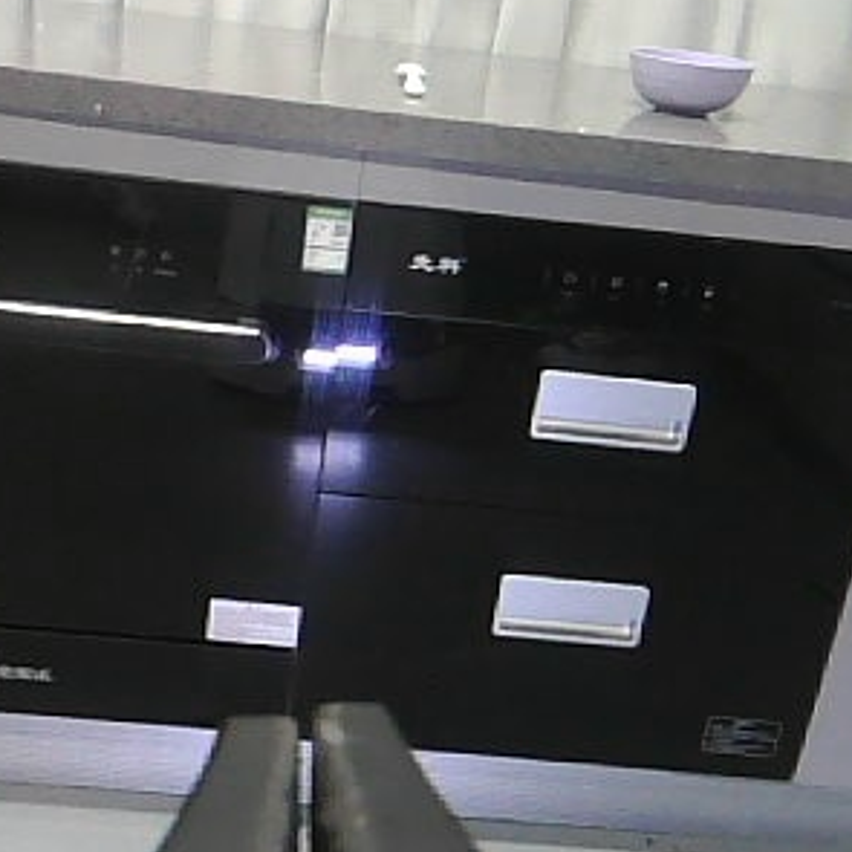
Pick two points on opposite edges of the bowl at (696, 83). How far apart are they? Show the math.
Actual size ≈ 11.0 cm
Edges: (634, 78), (744, 87)
Size in pixels = √((744 − 634)² + (87 − 78)²) = 110 px
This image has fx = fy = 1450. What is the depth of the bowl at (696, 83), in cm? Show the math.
Distance from the camera = focal length × actual size / size in pixels = 1450 × 11.0 / 110 = 145.0 cm
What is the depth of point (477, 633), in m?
1.584
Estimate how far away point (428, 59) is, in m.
1.769
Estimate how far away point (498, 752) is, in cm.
164.8
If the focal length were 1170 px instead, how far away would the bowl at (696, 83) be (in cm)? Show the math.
Distance from the camera = focal length × actual size / size in pixels = 1170 × 11.0 / 110 = 117.0 cm
